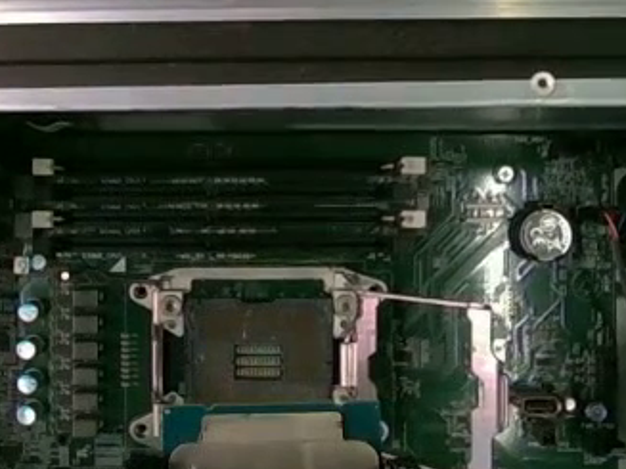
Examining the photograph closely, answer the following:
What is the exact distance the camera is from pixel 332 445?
0.510ft

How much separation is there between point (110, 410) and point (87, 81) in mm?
185

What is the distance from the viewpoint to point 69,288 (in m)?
0.300

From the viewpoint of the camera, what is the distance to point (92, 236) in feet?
0.983

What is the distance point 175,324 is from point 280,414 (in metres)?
0.145

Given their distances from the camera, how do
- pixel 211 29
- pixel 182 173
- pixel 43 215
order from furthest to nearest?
pixel 182 173, pixel 43 215, pixel 211 29

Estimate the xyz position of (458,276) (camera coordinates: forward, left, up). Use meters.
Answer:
(0.314, -0.057, -0.016)

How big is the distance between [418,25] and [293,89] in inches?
1.13

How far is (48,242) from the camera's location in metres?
0.293

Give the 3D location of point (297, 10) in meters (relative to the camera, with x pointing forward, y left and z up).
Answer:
(0.321, 0.007, 0.096)

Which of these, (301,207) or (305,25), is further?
(301,207)

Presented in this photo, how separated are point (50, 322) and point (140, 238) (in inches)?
1.97

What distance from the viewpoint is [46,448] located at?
0.302 m

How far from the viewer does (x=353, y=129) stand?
1.009 feet

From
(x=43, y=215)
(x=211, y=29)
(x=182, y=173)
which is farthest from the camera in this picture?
(x=182, y=173)

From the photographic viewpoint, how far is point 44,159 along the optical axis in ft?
0.920

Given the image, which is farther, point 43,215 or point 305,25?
point 43,215

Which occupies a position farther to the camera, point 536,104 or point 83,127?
point 83,127

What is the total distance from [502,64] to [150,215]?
0.177 m

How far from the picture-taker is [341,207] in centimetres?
30.6

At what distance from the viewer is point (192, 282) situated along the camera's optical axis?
304mm

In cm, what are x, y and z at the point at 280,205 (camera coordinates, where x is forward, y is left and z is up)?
(30.5, 1.3, 1.2)

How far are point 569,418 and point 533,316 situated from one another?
43mm
